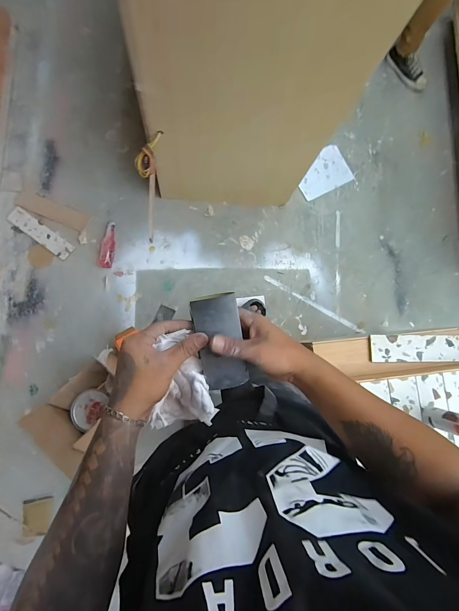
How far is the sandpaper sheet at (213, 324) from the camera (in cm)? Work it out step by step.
Opposite edges: (210, 296), (228, 389)
True span: about 11.9 cm
Span in pixels = sqrt((228 - 210)^2 + (389 - 296)^2) = 95 px
Focal length: about 300 px
Depth = focal length * true span / span in pixels = 300 * 11.9 / 95 = 37.6 cm
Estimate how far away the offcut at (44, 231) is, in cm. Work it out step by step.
Opposite edges: (11, 212), (70, 254)
True span: about 31.0 cm
Span in pixels = sqrt((70 - 11)^2 + (254 - 212)^2) = 72 px
Depth = focal length * true span / span in pixels = 300 * 31.0 / 72 = 129.2 cm
